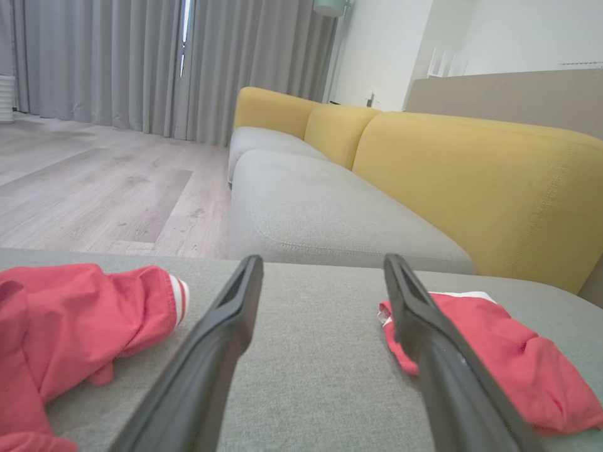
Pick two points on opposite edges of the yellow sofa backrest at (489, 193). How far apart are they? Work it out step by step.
True size ≈ 40.8 cm
Edge pixels: (475, 265), (503, 123)
Size in the image = √((503 − 475)² + (265 − 123)²) = 145 px
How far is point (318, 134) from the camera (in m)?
2.29
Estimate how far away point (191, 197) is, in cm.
168.2
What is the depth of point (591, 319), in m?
0.47
